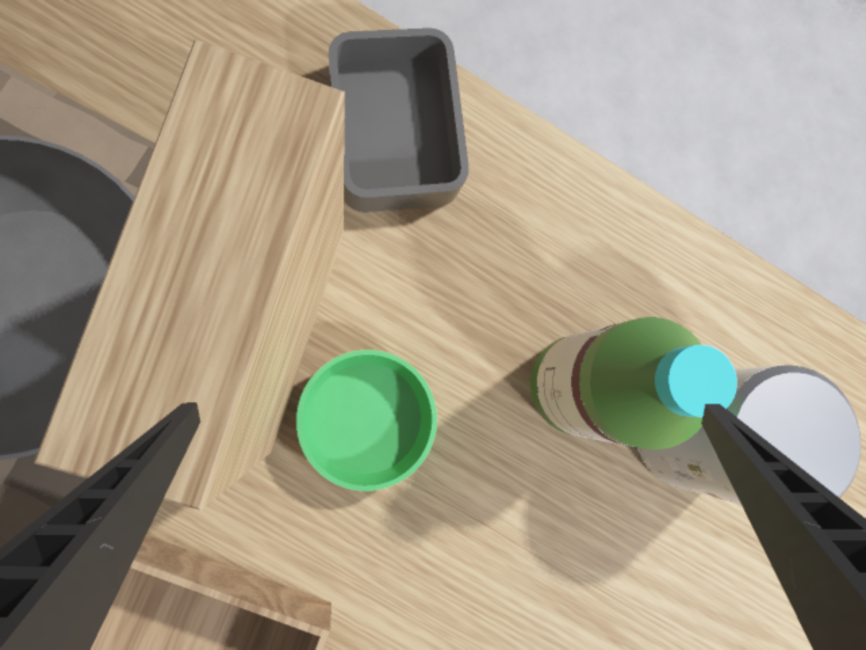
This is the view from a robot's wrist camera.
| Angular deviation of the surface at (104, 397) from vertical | 90 deg |
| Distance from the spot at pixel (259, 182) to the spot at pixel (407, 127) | 232 millimetres |
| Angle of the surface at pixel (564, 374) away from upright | 0 deg |
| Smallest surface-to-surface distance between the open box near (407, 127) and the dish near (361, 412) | 88 millimetres |
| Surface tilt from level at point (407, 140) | 0 deg |
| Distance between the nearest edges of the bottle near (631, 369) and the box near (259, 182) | 138 millimetres |
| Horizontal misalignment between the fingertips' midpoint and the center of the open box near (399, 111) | 168 millimetres |
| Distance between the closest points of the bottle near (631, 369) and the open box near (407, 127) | 110 millimetres |
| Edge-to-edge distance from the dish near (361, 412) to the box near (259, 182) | 8 millimetres |
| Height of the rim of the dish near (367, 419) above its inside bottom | 24 millimetres |
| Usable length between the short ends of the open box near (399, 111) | 91 millimetres |
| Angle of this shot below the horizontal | 81 deg |
